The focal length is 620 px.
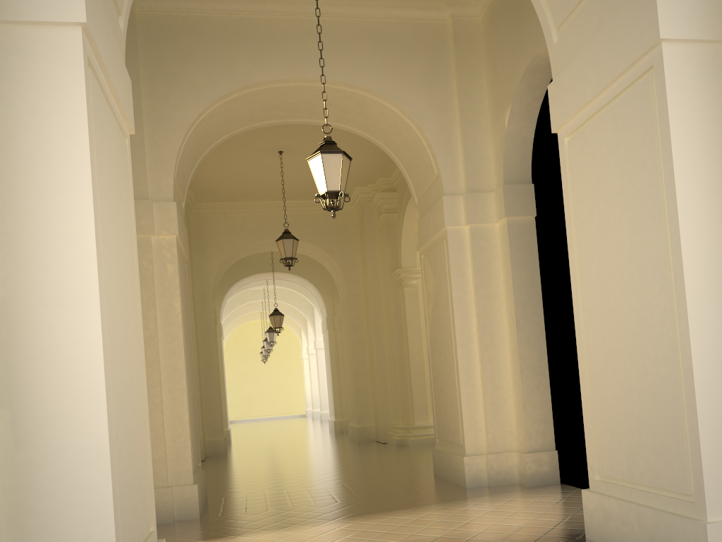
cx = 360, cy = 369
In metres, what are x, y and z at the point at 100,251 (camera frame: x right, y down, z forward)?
(-1.49, -0.67, 3.53)

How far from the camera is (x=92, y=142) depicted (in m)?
3.47

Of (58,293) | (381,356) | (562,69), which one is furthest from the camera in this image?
(381,356)

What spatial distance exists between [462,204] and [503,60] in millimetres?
1851

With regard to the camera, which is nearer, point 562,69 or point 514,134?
point 562,69

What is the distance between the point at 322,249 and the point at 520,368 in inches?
384

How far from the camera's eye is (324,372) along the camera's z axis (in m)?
30.3

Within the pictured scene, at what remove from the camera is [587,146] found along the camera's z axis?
500 centimetres

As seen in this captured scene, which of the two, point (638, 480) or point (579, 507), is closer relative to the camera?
point (638, 480)

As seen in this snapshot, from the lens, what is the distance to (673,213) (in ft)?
13.4

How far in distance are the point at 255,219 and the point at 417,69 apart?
876cm

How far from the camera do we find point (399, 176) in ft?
48.8

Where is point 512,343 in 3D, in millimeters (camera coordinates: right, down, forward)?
(2048, -354, 8322)

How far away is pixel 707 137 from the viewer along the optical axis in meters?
4.10

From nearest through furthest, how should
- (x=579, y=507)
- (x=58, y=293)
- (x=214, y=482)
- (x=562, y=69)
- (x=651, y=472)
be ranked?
(x=58, y=293)
(x=651, y=472)
(x=562, y=69)
(x=579, y=507)
(x=214, y=482)

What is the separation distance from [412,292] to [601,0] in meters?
10.4

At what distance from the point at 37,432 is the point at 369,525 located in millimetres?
3951

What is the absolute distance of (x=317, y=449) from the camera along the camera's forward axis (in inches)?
613

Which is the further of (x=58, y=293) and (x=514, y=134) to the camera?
(x=514, y=134)

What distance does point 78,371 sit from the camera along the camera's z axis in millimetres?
3338

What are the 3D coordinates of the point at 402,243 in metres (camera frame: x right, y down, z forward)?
(1.00, -3.01, 14.77)

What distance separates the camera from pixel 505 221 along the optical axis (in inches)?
326

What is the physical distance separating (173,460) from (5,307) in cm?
468
